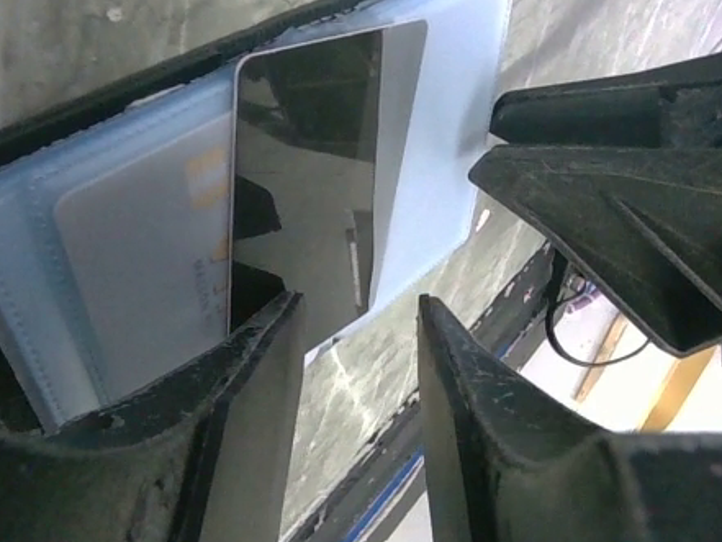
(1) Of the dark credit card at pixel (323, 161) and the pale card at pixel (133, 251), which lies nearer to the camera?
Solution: pale card
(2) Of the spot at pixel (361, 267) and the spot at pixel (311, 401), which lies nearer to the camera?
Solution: spot at pixel (361, 267)
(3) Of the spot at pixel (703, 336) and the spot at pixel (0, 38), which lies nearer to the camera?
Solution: spot at pixel (0, 38)
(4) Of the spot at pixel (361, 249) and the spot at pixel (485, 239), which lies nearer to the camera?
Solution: spot at pixel (361, 249)
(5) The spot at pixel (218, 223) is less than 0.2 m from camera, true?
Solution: yes
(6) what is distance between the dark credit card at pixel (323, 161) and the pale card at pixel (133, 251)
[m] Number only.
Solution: 0.045
